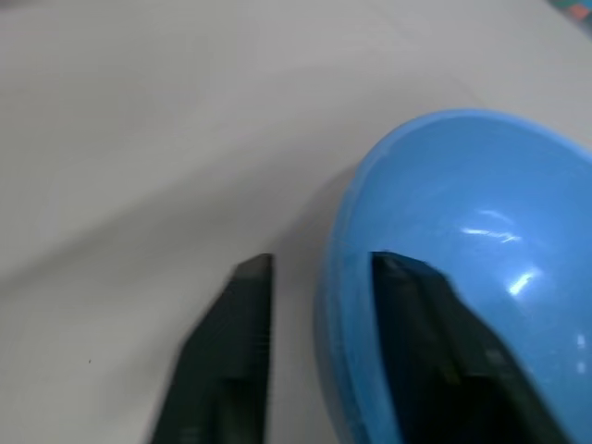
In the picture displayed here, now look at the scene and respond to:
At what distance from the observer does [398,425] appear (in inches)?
2.90

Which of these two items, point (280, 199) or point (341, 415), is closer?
point (341, 415)

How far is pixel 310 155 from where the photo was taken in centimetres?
17.4

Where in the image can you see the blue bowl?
(463, 213)

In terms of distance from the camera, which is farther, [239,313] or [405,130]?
[405,130]

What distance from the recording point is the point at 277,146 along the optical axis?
0.559 feet

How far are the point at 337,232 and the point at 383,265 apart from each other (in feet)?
0.048

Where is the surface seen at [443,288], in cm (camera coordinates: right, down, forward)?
(3.1, 1.4, 7.4)

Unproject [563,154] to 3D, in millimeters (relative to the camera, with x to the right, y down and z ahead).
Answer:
(106, -26, 141)

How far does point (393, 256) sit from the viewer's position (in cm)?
8.5

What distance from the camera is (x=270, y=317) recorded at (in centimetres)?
8.1

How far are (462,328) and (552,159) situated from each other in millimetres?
114

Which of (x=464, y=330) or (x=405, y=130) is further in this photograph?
(x=405, y=130)

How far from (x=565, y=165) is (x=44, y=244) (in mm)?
196

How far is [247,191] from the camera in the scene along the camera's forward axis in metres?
0.156

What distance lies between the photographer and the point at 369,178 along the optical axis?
4.03 inches

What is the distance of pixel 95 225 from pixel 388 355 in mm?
110

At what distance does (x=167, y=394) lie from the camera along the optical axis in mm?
62
